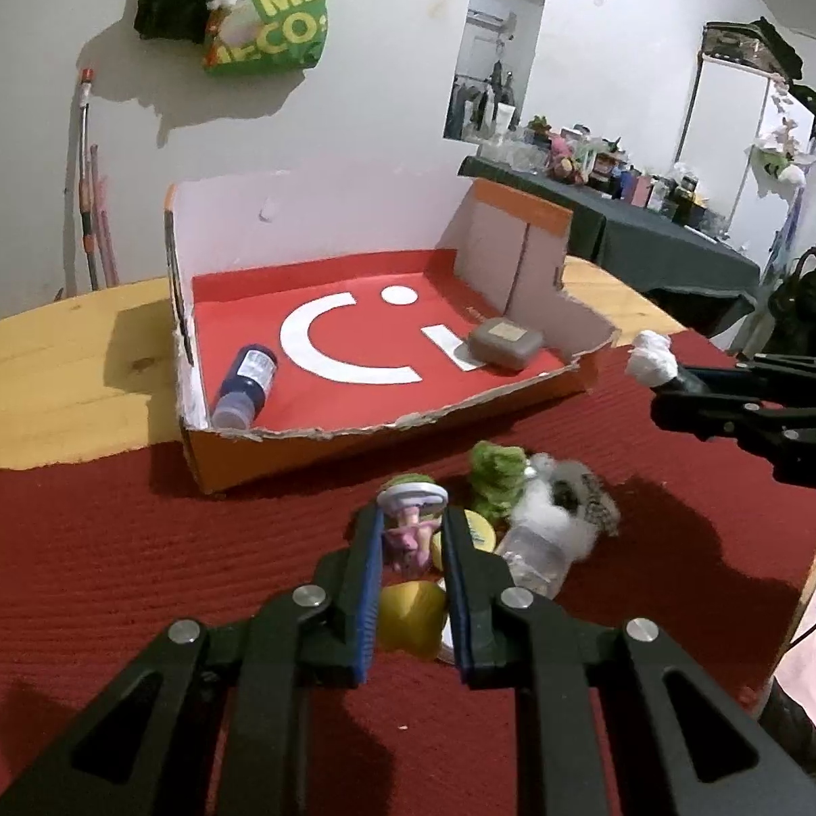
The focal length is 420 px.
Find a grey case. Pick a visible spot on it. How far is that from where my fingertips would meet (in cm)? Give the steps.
Where the fingertips would meet: pixel (409, 523), depth ≈ 13.1 cm
Grey case: pixel (506, 344), depth ≈ 29.4 cm
Forward = object depth - fingertip depth = 29.4 - 13.1 = 16.3 cm
Right of the fingertips ≈ 7.0 cm
Down from the fingertips ≈ -8.6 cm
Total distance = sqrt(forward^2 + right^2 + down^2) = sqrt(16.3^2 + 7.0^2 + (-8.6)^2) = 19.7 cm
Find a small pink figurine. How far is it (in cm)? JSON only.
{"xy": [407, 537], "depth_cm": 11.2}
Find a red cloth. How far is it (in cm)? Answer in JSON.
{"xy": [72, 553], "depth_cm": 15.0}
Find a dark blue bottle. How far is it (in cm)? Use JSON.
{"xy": [246, 388], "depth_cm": 21.8}
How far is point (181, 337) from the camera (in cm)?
21.2
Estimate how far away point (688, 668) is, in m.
0.050
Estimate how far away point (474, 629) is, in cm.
7.0
